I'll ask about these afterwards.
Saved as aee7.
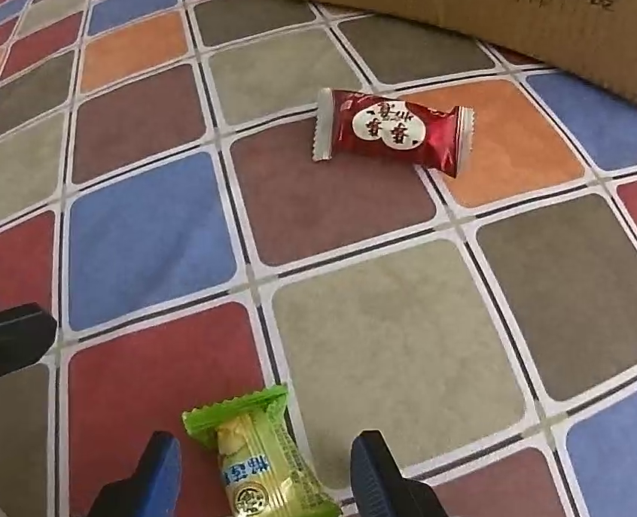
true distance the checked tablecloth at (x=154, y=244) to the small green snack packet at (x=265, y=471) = 0.10 meters.
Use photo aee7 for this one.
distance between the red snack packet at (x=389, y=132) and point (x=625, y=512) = 0.15 meters.
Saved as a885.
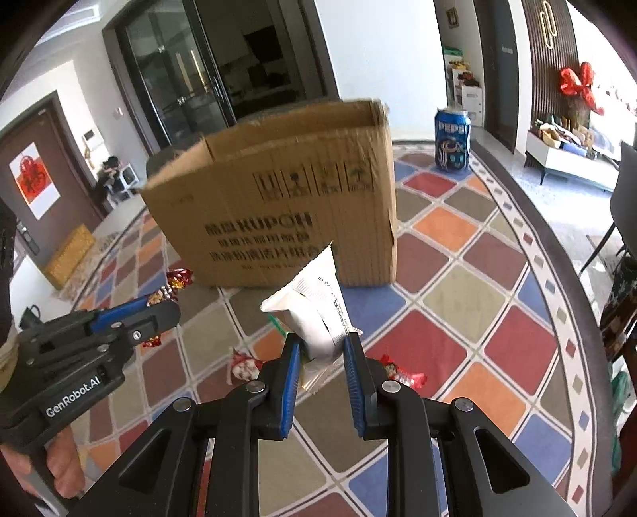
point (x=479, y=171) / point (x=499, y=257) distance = 0.22 meters.
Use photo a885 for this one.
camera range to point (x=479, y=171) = 0.34 meters.
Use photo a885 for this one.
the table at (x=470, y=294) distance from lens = 0.21 meters.
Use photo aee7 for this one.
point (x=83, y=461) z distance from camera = 0.12 meters.
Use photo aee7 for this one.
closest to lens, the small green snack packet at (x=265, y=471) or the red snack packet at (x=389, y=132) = The small green snack packet.
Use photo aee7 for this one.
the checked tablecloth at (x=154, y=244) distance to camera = 0.17 meters.
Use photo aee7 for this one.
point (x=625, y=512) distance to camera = 0.10 meters.
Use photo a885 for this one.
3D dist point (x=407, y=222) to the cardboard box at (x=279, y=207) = 0.18 meters.
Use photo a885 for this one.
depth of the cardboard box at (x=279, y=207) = 0.18 meters.
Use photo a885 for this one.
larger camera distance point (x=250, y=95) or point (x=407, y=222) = Point (x=250, y=95).
